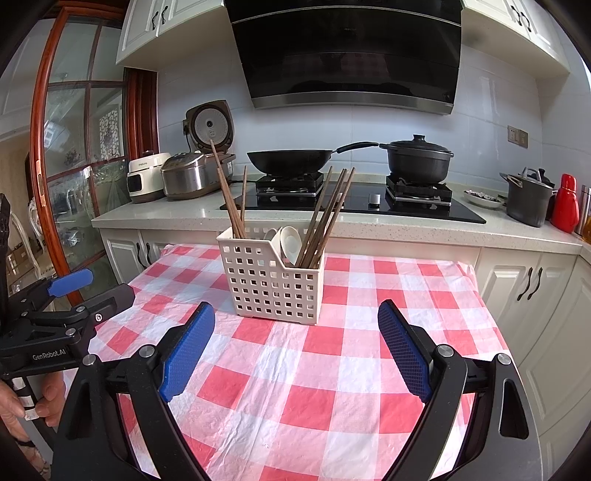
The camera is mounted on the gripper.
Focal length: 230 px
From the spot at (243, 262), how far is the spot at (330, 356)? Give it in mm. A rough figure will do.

179 mm.

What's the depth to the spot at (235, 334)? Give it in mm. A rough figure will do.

330 mm.

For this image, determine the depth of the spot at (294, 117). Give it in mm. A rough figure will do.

960 mm.

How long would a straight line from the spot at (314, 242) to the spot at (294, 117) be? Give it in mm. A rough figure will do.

858 mm.

